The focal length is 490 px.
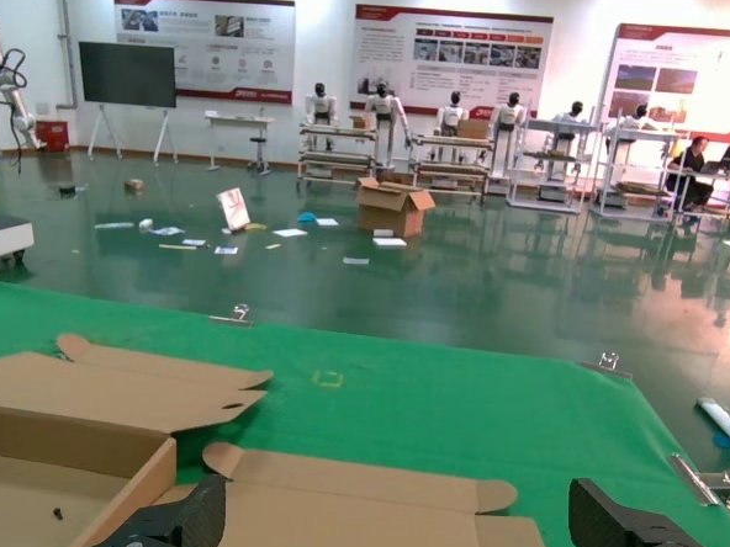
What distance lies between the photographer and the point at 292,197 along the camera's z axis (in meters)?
5.318

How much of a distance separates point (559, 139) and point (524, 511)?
19.502ft

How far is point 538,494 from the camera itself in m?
0.480

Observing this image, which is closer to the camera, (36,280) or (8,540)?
(8,540)

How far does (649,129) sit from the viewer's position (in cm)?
535.0

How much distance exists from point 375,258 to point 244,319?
3047 millimetres

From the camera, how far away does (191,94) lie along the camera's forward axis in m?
6.146

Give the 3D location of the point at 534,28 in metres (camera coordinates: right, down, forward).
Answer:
(1.975, -2.853, 5.624)

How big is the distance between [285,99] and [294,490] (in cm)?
620.5

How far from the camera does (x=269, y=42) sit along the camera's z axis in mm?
5902

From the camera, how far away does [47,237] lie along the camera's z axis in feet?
12.216

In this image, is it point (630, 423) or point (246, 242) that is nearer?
point (630, 423)

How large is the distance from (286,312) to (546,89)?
180.45 inches

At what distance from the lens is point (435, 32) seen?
18.947 feet

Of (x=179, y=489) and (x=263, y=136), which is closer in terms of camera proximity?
(x=179, y=489)

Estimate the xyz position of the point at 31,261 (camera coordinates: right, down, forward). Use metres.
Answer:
(-2.208, -0.077, 3.184)

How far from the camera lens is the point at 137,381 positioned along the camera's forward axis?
0.572 meters

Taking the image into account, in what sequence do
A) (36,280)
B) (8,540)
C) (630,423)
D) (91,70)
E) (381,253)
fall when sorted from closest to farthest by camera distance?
(8,540) < (630,423) < (36,280) < (381,253) < (91,70)

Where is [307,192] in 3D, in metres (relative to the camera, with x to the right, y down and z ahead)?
(-0.657, -0.923, 5.568)

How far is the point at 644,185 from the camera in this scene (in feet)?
18.112

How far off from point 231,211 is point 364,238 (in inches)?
46.21

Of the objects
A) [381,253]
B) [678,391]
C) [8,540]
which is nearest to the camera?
[8,540]

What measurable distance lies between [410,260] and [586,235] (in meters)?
2.212
